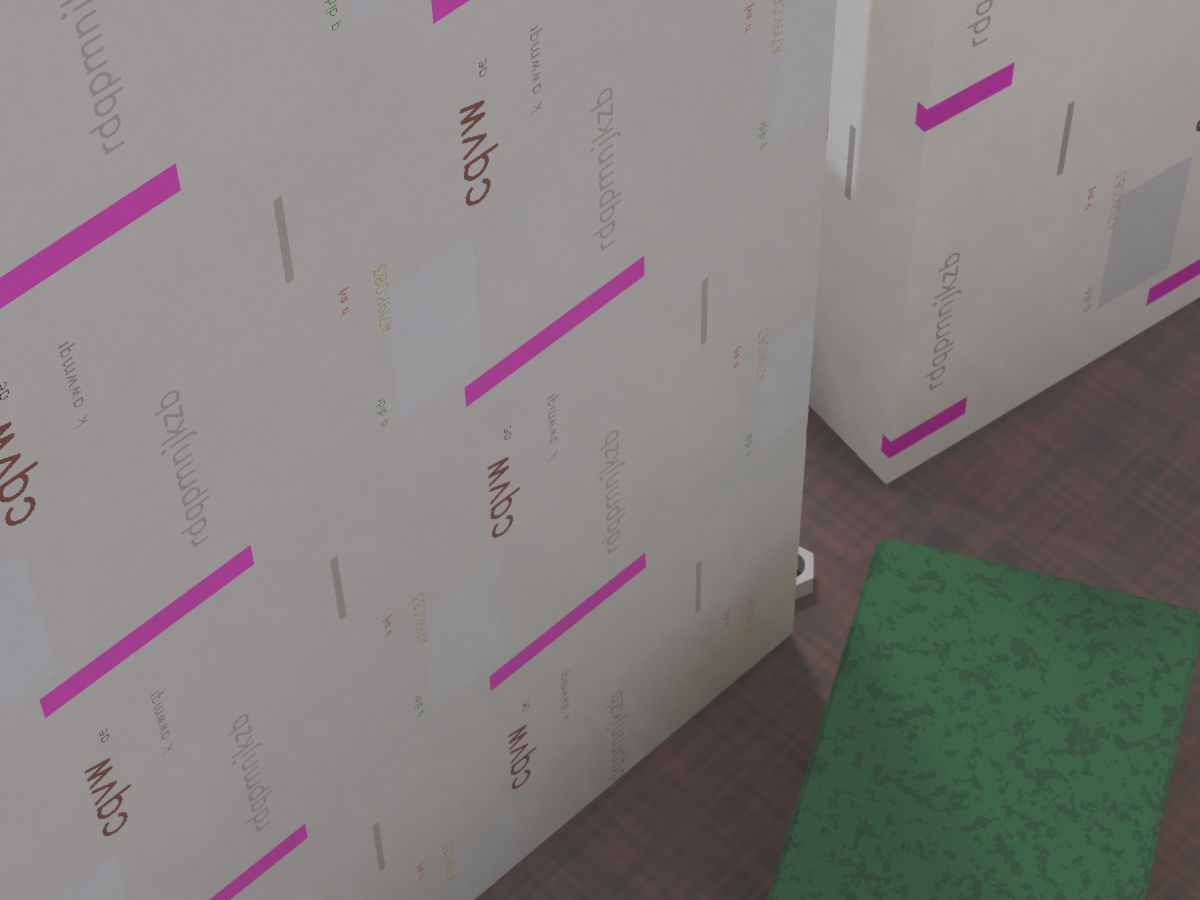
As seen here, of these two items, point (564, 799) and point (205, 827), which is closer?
point (205, 827)

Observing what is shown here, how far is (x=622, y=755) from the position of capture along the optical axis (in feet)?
1.631

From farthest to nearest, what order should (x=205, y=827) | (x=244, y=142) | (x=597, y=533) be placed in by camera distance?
(x=597, y=533) > (x=205, y=827) > (x=244, y=142)

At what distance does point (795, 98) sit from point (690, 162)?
22 mm

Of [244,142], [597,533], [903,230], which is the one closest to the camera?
[244,142]

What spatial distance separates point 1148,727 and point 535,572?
0.110 metres

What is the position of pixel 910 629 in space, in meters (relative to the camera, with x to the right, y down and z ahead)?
(0.053, 0.031, 0.477)

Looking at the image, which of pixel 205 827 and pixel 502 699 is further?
pixel 502 699

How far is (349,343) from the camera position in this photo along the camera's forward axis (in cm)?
35.6

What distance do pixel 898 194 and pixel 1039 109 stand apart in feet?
0.093

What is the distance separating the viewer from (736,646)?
1.658ft

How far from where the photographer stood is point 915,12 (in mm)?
449

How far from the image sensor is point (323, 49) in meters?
0.317

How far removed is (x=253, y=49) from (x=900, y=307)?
0.705 feet

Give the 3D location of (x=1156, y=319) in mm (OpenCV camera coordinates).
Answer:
(113, -26, 565)

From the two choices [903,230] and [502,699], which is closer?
[502,699]

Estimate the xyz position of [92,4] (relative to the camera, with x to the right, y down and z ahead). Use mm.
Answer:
(-52, -46, 286)

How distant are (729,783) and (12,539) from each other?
202 millimetres

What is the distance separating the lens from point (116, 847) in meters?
0.389

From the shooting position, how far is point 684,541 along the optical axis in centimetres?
46.3

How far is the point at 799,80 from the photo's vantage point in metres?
0.400

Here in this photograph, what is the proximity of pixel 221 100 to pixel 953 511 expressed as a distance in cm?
25.9

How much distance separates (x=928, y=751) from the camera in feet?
1.515
